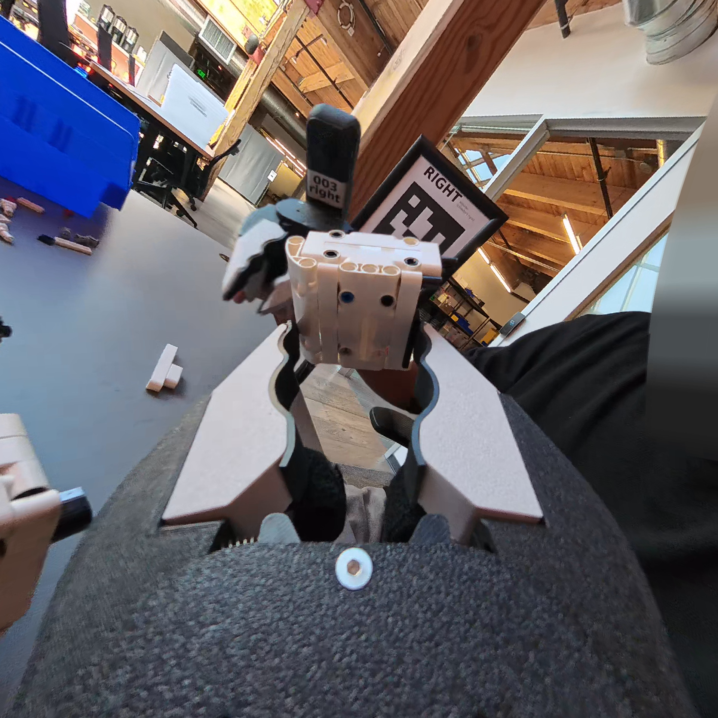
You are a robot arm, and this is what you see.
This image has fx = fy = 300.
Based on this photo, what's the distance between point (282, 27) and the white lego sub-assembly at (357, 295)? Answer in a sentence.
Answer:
distance from point (282, 27) to the white lego sub-assembly at (357, 295) is roughly 536.7 cm
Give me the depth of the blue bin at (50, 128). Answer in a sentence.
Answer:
In this image, the depth of the blue bin at (50, 128) is roughly 27.1 cm.
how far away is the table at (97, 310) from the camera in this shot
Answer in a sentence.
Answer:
Looking through the camera, the table at (97, 310) is about 22.6 cm away.
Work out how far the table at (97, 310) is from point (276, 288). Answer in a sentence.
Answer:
The straight-line distance between the table at (97, 310) and point (276, 288) is 13.8 cm.
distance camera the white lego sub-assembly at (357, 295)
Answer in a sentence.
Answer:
Seen from the camera, the white lego sub-assembly at (357, 295) lies at a depth of 11.7 cm.
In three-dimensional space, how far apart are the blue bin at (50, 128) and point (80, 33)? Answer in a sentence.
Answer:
Point (80, 33) lies at a distance from the blue bin at (50, 128) of about 623.4 cm.
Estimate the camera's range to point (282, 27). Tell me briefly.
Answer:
Measured from the camera, point (282, 27) is 361.8 cm away.
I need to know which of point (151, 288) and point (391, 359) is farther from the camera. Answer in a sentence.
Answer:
Between point (151, 288) and point (391, 359), the one lying at greater depth is point (151, 288).
